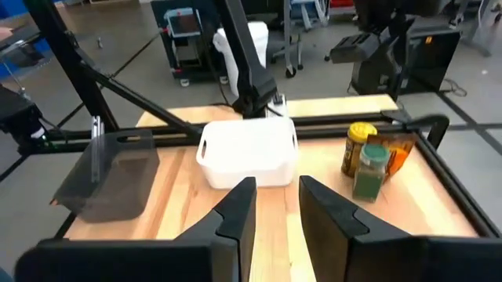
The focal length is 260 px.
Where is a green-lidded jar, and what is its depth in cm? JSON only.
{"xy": [373, 157], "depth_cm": 40.9}
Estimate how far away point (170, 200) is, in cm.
51.7
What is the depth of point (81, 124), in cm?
239.7
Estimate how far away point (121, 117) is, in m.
2.396
